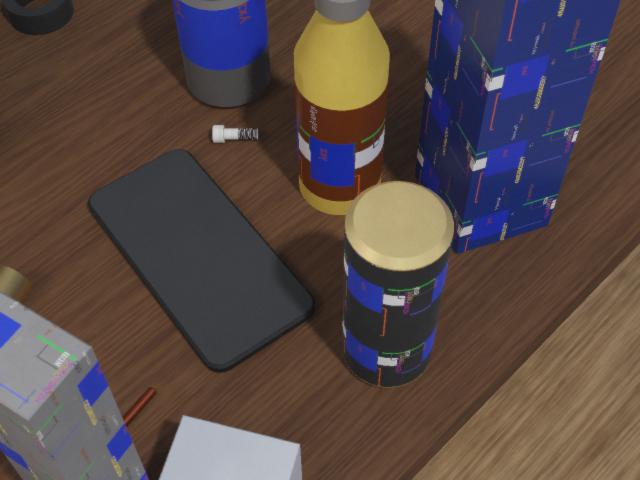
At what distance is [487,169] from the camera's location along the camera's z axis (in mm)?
547

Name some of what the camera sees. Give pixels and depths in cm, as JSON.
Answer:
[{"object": "phone", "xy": [201, 259], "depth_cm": 60.3}]

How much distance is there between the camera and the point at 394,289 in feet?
1.534

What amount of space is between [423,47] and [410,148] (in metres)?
0.099

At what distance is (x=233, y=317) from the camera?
579 millimetres

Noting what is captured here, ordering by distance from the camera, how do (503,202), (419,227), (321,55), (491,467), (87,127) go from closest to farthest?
1. (419,227)
2. (321,55)
3. (503,202)
4. (87,127)
5. (491,467)

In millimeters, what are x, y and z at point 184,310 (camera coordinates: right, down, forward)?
(-82, 43, 582)

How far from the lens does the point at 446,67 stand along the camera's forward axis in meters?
0.535

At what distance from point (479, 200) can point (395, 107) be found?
0.141m

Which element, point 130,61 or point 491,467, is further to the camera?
point 491,467

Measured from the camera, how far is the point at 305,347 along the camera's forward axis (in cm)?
57.7

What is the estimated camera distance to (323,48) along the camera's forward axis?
20.65 inches

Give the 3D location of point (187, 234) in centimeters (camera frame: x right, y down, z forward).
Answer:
(-8.5, -0.4, 61.4)

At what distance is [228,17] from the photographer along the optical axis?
61.2 cm

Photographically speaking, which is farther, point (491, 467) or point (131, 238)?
point (491, 467)

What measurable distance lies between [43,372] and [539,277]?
34.8cm

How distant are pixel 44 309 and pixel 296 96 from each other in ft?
0.666

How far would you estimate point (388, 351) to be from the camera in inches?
20.48
